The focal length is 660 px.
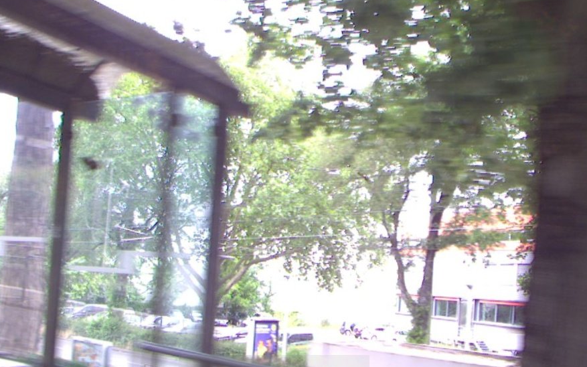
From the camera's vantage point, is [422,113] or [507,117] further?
[507,117]

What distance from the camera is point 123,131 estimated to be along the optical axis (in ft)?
114

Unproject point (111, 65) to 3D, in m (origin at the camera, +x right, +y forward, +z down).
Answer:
(-0.89, 3.43, -0.55)

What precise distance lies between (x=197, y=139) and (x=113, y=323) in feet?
114

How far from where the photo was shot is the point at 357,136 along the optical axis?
949cm

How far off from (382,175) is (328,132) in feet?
64.6

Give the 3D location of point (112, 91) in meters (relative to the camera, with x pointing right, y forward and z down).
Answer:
(-1.34, 5.16, -0.64)

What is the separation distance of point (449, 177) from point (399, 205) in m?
19.5

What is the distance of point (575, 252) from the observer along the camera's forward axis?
121 inches

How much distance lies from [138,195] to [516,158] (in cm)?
3996

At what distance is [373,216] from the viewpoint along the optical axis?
33.5 metres

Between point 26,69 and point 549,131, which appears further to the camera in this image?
point 26,69

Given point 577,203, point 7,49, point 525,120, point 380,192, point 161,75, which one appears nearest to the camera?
point 525,120

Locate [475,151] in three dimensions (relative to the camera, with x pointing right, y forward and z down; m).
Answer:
(0.82, 2.97, -0.13)

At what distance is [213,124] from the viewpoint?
163 inches

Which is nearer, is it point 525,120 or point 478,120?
point 525,120

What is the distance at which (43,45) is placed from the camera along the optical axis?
3170 mm

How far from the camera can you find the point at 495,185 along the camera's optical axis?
7.14 meters

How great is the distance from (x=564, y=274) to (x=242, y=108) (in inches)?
85.8

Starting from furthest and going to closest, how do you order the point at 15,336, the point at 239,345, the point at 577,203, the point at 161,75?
the point at 239,345
the point at 15,336
the point at 161,75
the point at 577,203

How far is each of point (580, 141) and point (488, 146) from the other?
1.75ft

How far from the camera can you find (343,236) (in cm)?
3939

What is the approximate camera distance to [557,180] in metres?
3.23
